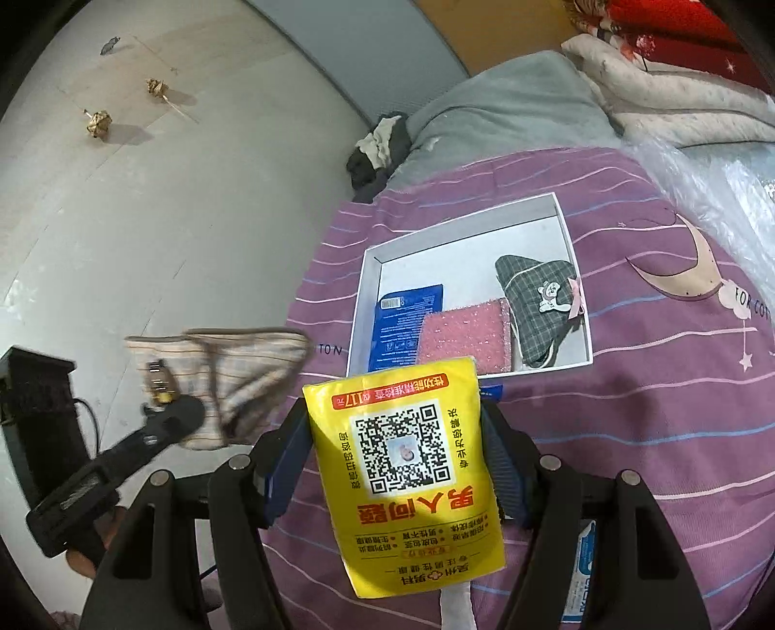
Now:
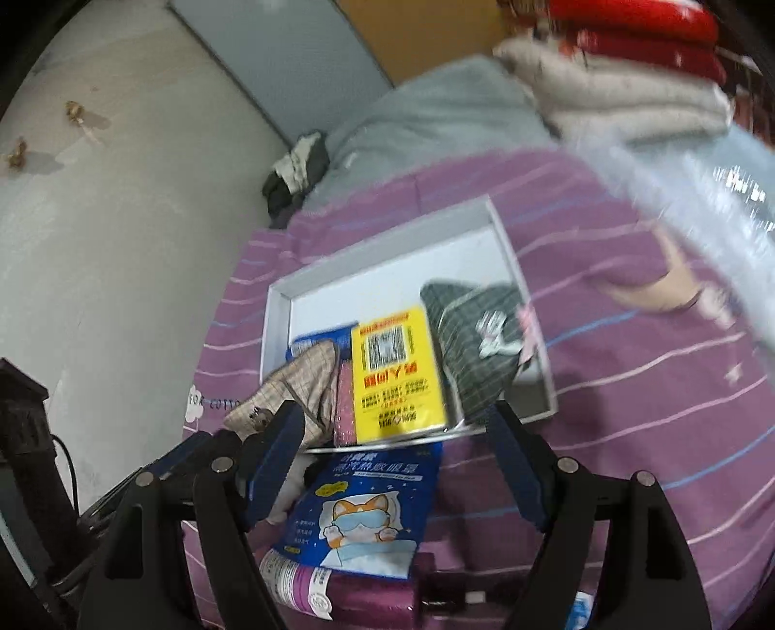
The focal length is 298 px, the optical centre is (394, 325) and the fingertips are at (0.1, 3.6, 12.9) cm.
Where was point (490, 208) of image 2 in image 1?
[555, 200]
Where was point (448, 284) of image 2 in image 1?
[519, 257]
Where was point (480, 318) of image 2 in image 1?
[541, 284]
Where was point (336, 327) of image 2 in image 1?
[422, 287]
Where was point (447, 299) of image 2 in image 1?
[517, 268]
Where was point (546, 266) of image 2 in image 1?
[595, 252]
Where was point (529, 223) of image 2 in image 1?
[584, 216]
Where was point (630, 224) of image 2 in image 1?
[668, 223]
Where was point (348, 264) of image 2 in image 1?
[434, 237]
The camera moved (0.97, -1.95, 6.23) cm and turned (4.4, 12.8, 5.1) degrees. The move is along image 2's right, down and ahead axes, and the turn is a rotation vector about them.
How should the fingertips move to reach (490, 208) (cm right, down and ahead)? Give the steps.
In image 1: (555, 200)
Lens distortion: too large to triangulate
Depth by eye ≈ 23.7 cm
Right of the camera ≈ 8.4 cm
Down from the camera ≈ -10.2 cm
From the fingertips = (right, down, depth) − fingertips = (8.4, -10.2, 23.7) − (0.1, 3.6, 12.9) = (8.3, -13.8, 10.8) cm
Between the fingers? no
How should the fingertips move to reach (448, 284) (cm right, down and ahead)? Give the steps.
In image 1: (519, 257)
Lens distortion: small
Corrected for the turn = (519, 257) rotated by (-4.4, -12.8, -5.1) degrees = (440, 277)
Parallax in x = 440 − 448 = -8 px, too small to triangulate
Depth by eye ≈ 23.0 cm
Right of the camera = (x − centre x) × depth / focal length = (448 − 394) × 23.0 / 298 = 4.2 cm
Down from the camera = (y − centre y) × depth / focal length = (284 − 325) × 23.0 / 298 = -3.2 cm
From the fingertips = (right, down, depth) − fingertips = (4.2, -3.2, 23.0) − (0.1, 3.6, 12.9) = (4.1, -6.8, 10.1) cm
Between the fingers? no
